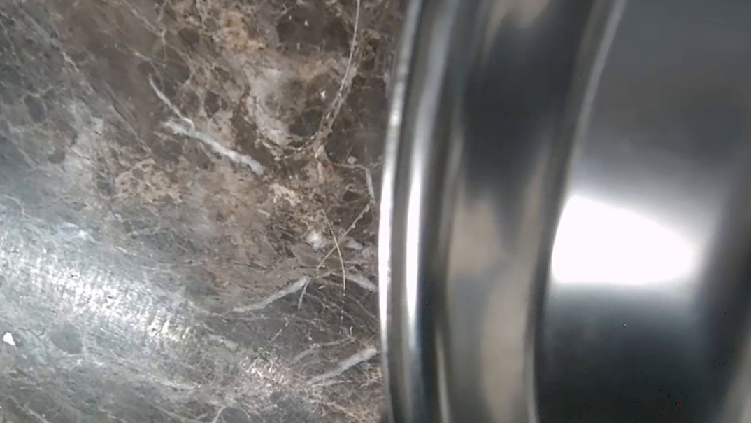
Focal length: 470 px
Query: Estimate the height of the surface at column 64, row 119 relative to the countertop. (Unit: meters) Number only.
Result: 0.000
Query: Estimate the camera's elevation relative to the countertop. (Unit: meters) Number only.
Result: 0.224
